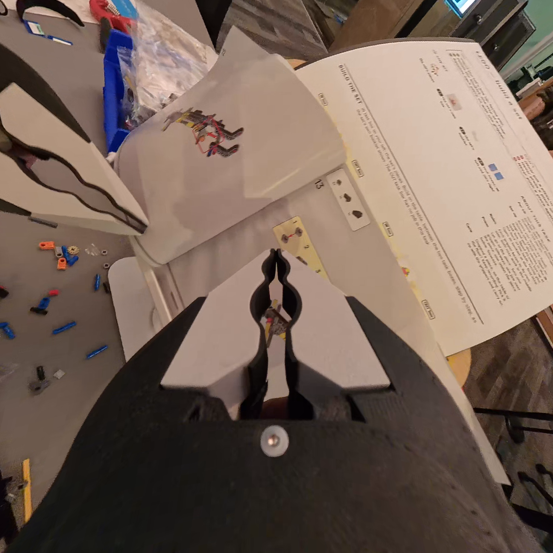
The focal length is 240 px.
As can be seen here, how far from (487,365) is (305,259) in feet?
9.756

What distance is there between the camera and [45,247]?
33.0 cm

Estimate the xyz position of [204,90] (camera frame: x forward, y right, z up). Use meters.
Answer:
(0.245, -0.073, 0.190)

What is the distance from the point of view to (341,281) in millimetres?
200

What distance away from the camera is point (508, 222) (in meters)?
0.214

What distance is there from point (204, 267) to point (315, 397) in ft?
0.574

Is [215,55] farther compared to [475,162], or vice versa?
[215,55]

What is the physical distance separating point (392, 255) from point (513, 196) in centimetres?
14.4

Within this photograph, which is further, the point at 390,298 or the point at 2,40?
the point at 2,40

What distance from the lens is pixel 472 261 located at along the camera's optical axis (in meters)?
0.200

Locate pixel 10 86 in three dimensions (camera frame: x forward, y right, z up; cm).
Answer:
(13.5, -15.0, 10.7)

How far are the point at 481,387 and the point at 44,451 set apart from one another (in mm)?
2846

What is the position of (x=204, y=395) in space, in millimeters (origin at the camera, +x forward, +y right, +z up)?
(62, -18, -30)

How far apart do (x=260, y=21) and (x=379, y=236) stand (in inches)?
124.22

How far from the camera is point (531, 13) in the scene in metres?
3.310

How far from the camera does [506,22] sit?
4.011ft

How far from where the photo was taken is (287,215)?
21.1cm

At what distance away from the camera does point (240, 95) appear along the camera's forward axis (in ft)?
0.737

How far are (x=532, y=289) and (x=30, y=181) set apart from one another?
0.378 meters

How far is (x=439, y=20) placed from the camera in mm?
2389

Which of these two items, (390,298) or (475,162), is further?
(475,162)

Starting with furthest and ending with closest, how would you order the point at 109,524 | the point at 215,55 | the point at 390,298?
the point at 215,55
the point at 390,298
the point at 109,524

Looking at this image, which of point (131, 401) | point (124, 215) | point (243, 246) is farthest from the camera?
point (124, 215)
